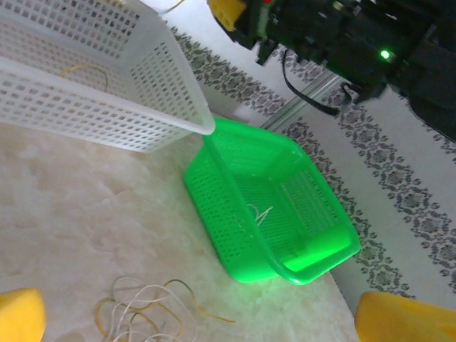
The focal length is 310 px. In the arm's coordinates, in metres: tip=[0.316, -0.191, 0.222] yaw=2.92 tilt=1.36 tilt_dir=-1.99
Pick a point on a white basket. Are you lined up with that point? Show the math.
White basket: at (11, 47)
Where the gripper would land if lowered straight down: below the picture
Offset right in the picture ≈ -0.152 m
Offset up in the picture ≈ 0.362 m
Picture right, in the arm's axes = (cos(yaw), sin(yaw)) = (cos(2.92), sin(2.92)) = (-0.976, 0.220)
Picture up, in the arm's axes = (-sin(yaw), cos(yaw)) = (-0.220, -0.976)
Move = offset right × picture right + offset up × picture up = -0.152 × (-0.976, 0.220) + 0.362 × (-0.220, -0.976) = (0.069, -0.387) m
New position = tip + move = (0.316, -0.191) + (0.069, -0.387) = (0.385, -0.578) m
Distance to move = √(0.069² + (-0.387)²) = 0.393 m
Lined up (within 0.02 m)? 0.393 ≥ 0.02, so no
